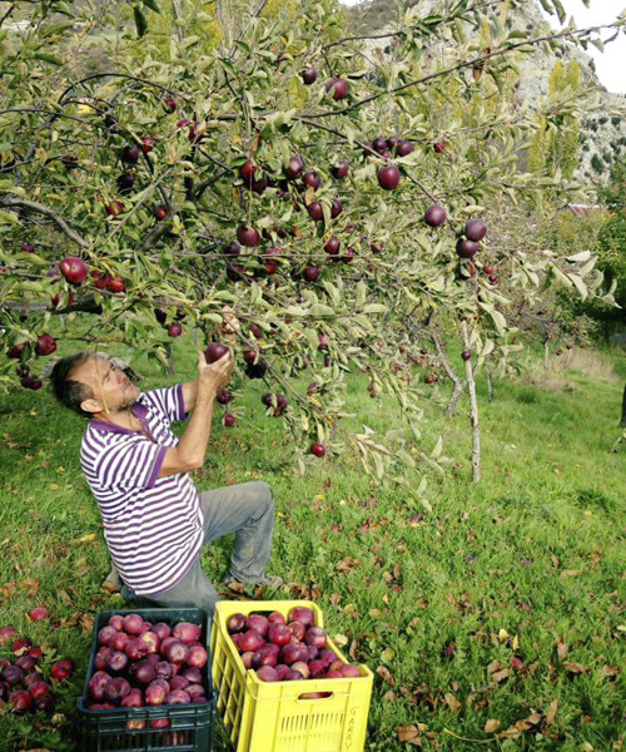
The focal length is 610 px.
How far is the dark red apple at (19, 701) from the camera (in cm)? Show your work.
Opposite edges: (20, 689), (20, 713)
Real size ≈ 10.0 cm
Size in pixels = 713 - 689 = 24 px
Distance = focal length · real size / size in pixels = 610 · 10.0 / 24 = 254.2 cm
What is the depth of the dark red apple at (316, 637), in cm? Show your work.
Opposite edges: (304, 637), (327, 637)
Real size ≈ 10.1 cm
Size in pixels = 327 - 304 = 23 px
Distance = focal length · real size / size in pixels = 610 · 10.1 / 23 = 267.9 cm
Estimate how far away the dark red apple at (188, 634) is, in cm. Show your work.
Opposite edges: (172, 632), (201, 632)
Real size ≈ 12.5 cm
Size in pixels = 201 - 172 = 29 px
Distance = focal length · real size / size in pixels = 610 · 12.5 / 29 = 262.9 cm
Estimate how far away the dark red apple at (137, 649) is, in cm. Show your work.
Opposite edges: (124, 650), (149, 650)
Real size ≈ 10.0 cm
Size in pixels = 149 - 124 = 25 px
Distance = focal length · real size / size in pixels = 610 · 10.0 / 25 = 244.0 cm
